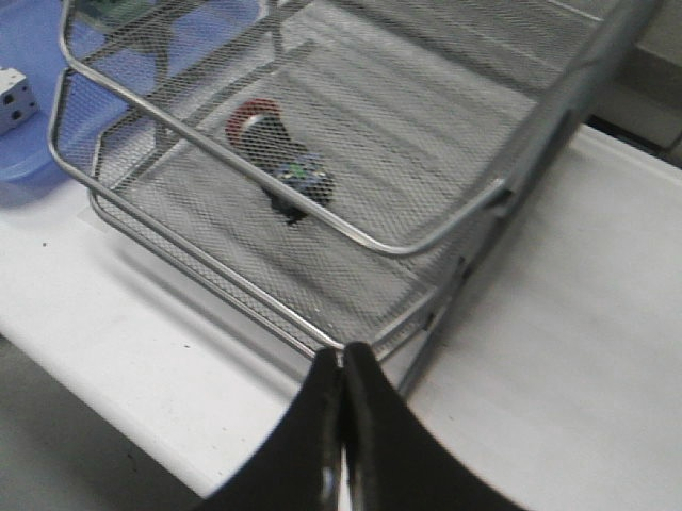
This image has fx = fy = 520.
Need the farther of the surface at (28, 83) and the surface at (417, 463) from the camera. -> surface at (28, 83)
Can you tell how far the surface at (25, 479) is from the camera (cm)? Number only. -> 97.7
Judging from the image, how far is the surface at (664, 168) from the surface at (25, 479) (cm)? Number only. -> 113.0
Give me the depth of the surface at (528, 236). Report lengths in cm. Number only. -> 44.7
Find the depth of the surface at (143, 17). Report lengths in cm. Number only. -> 33.4
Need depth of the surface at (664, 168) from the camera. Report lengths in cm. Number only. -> 50.9
